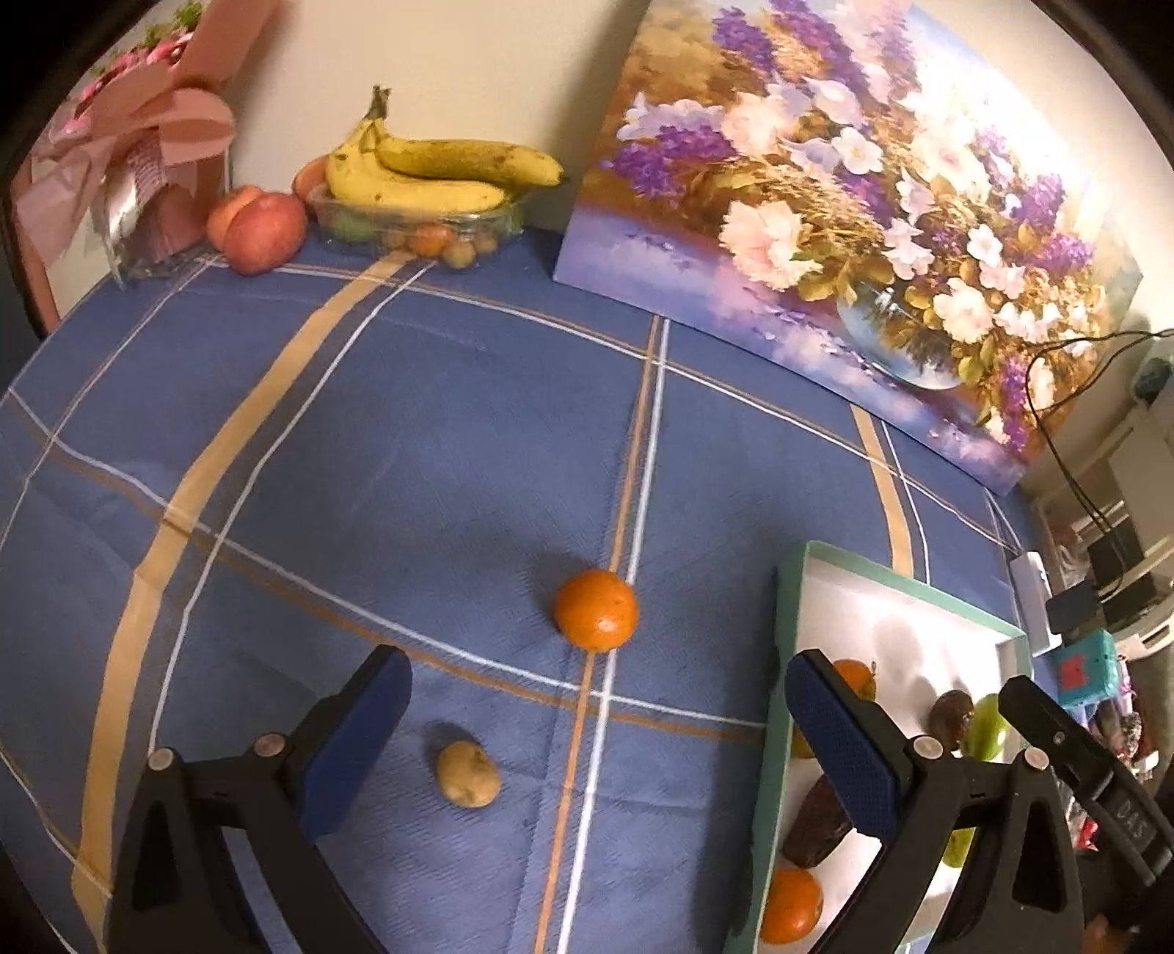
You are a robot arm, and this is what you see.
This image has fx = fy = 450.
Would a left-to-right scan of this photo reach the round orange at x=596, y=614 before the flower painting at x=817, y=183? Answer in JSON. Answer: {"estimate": "yes"}
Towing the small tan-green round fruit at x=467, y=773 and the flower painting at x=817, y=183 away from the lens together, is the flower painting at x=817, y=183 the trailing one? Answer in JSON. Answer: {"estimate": "no"}
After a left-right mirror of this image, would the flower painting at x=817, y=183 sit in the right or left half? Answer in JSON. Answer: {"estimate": "left"}
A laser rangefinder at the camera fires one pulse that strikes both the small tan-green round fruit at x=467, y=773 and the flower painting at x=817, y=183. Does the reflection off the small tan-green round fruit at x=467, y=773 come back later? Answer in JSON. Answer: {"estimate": "no"}
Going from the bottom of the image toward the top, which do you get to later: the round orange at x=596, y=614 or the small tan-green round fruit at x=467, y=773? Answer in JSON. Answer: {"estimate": "the round orange"}
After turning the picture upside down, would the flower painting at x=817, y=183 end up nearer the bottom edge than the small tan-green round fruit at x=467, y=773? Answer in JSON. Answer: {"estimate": "yes"}
